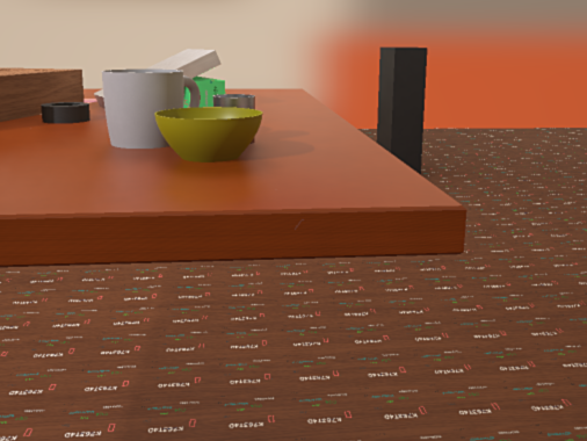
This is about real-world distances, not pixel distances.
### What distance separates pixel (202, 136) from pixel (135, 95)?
9.9 cm

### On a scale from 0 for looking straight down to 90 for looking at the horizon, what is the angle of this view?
73°

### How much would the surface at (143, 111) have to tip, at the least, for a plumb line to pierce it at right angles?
86°

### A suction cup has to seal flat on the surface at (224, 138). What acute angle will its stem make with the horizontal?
27°

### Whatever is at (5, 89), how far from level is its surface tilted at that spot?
90°

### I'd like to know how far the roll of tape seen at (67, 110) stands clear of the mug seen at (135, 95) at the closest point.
13.6 cm

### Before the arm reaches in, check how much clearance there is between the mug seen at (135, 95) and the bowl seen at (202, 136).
1.7 cm

